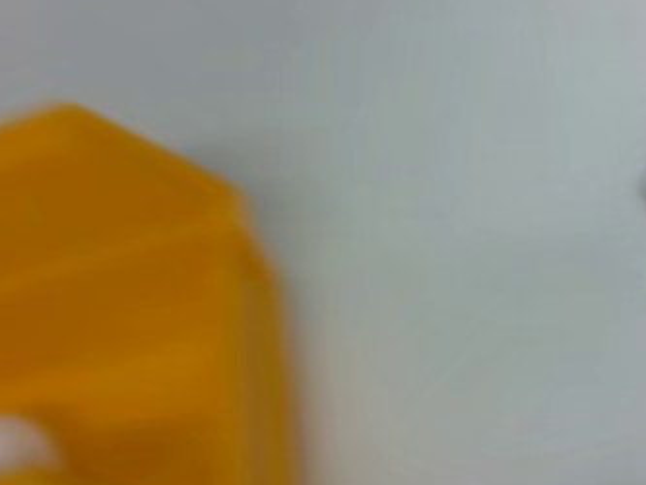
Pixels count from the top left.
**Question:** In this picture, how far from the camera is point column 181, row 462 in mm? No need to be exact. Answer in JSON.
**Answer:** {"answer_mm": 432}

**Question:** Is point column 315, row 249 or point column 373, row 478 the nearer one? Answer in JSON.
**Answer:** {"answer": "point column 373, row 478"}

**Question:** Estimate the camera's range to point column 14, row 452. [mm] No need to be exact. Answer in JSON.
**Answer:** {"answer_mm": 414}

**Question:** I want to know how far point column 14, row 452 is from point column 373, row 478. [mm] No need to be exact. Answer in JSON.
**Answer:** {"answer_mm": 127}

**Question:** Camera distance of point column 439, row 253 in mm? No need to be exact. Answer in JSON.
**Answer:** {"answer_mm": 455}

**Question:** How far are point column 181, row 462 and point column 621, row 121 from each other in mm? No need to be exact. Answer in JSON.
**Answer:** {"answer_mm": 211}

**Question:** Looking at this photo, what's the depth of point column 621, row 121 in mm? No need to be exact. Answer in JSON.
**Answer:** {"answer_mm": 460}

